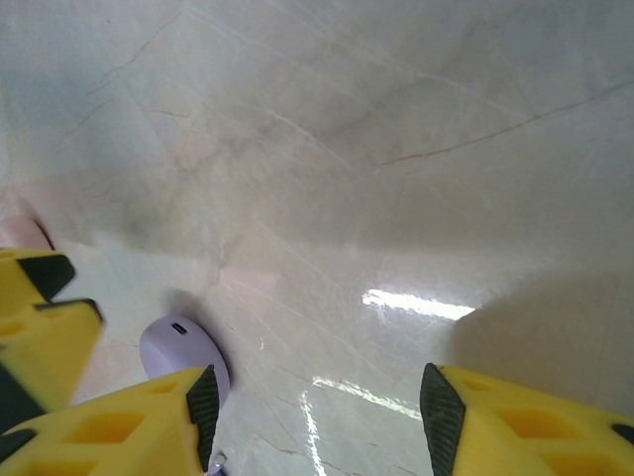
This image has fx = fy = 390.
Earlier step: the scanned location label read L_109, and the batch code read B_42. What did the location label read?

L_109

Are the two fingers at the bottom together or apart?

They are apart, with a wide gap between them.

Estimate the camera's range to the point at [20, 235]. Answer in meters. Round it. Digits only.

0.26

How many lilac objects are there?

There is one lilac object.

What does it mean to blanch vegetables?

Boil briefly, then chill in ice water.

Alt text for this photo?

Yellow gripper parts over a shiny, veined grey surface with a smooth lilac object at the lower left.

